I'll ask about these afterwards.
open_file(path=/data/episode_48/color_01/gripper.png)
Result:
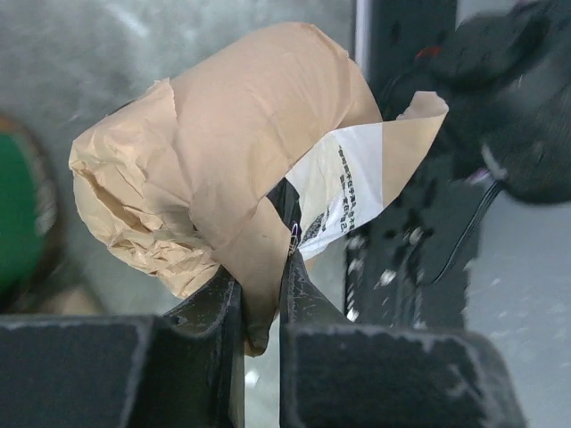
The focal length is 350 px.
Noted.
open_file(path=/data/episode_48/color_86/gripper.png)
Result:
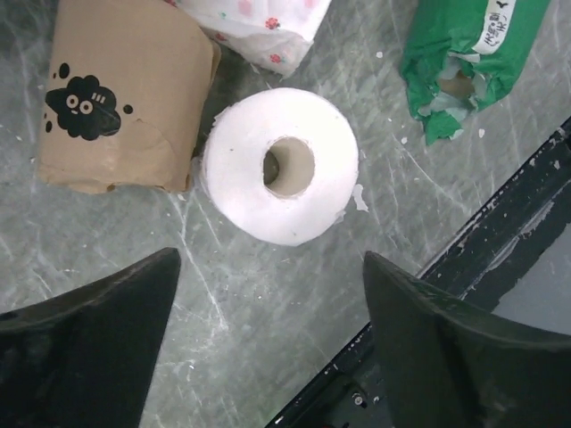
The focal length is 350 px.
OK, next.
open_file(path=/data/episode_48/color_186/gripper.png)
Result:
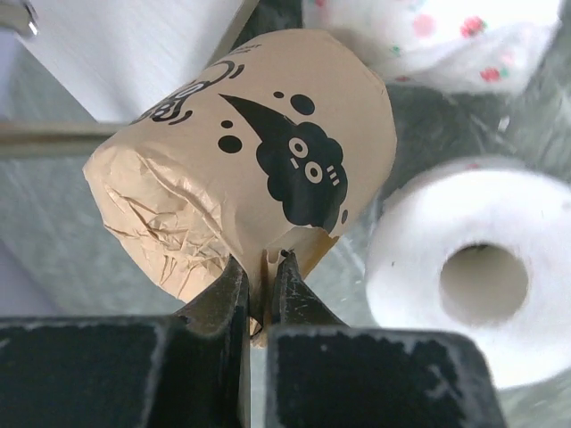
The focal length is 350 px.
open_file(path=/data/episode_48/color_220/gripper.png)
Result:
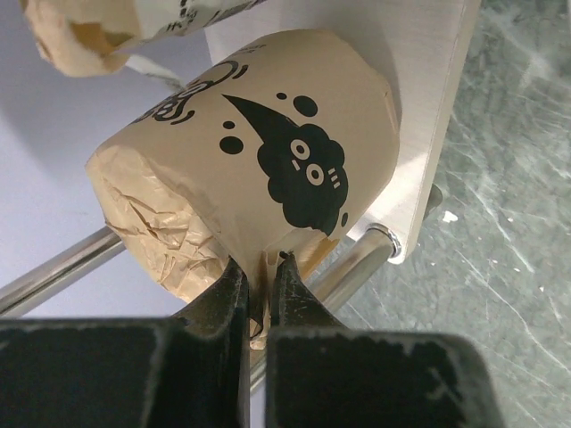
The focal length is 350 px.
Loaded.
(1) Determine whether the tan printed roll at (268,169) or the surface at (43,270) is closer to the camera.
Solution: the tan printed roll at (268,169)
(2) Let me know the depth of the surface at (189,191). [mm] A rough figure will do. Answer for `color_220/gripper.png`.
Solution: about 111 mm
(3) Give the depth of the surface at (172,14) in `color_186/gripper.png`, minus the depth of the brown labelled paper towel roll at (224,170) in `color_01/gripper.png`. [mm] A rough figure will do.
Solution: 138 mm
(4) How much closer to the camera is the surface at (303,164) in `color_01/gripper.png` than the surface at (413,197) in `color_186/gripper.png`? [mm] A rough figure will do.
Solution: 38 mm
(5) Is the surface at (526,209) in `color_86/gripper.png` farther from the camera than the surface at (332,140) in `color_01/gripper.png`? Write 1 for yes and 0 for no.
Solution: 1
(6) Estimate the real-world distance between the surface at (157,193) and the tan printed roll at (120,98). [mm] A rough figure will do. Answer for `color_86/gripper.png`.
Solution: about 124 mm
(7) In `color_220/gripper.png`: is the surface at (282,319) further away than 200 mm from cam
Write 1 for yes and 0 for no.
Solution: 0
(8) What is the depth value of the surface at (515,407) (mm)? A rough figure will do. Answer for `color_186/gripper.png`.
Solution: about 30 mm
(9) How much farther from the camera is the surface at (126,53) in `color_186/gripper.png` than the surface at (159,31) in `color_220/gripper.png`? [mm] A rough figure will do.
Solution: 166 mm
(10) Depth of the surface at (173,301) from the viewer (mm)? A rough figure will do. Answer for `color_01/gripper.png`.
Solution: about 87 mm
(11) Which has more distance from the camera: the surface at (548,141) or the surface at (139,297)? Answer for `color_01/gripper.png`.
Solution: the surface at (139,297)
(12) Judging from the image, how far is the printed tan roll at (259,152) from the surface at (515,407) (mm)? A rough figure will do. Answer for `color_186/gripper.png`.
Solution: about 102 mm
